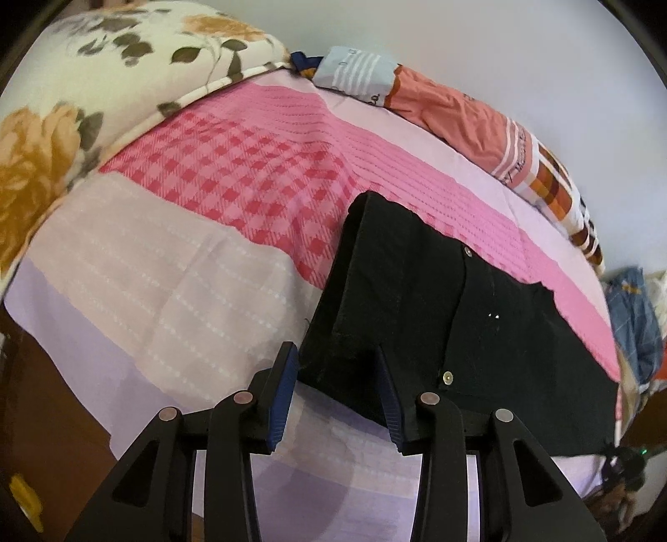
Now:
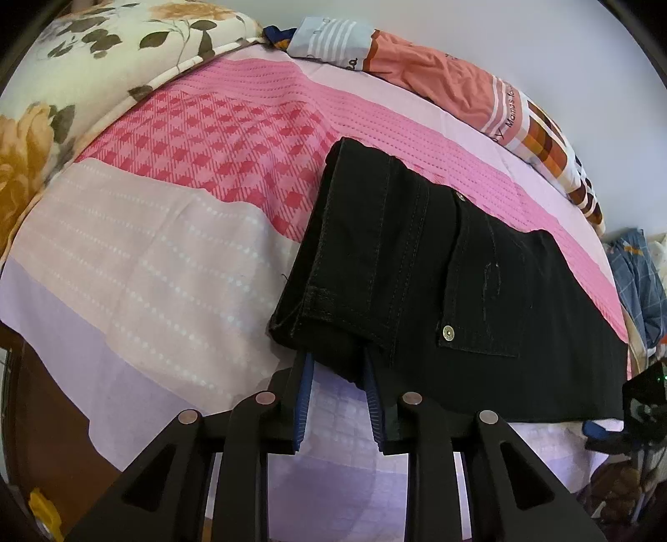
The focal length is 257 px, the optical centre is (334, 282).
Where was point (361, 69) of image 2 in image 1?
[382, 105]
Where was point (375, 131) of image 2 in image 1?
[393, 177]
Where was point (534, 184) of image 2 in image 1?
[538, 228]
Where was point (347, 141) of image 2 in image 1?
[372, 195]
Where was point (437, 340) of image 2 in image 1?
[437, 384]
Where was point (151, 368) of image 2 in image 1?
[181, 395]
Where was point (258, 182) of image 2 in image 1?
[287, 228]
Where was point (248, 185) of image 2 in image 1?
[277, 230]
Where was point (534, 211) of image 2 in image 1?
[536, 256]
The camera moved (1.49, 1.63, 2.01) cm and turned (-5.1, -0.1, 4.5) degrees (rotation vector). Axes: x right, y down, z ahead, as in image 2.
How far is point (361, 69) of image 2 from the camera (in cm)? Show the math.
In image 1: (382, 105)
Lens distortion: too large to triangulate
Depth by eye ~ 37.3 cm
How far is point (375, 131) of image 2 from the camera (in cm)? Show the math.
In image 1: (393, 177)
Lens distortion: too large to triangulate
Depth by eye ~ 27.3 cm
